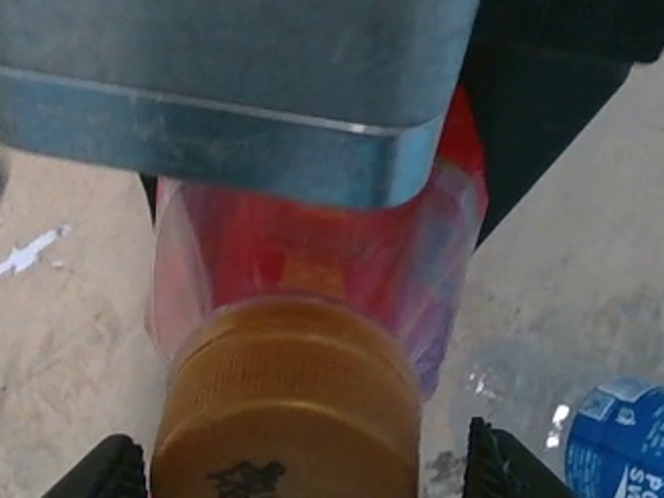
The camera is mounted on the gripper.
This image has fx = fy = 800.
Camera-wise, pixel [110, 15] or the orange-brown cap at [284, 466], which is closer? pixel [110, 15]
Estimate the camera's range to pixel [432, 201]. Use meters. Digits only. 0.117
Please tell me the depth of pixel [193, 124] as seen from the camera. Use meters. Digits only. 0.070
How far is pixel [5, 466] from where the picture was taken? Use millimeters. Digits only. 289
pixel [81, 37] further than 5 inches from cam Nope
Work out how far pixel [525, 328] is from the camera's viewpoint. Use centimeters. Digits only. 43.4
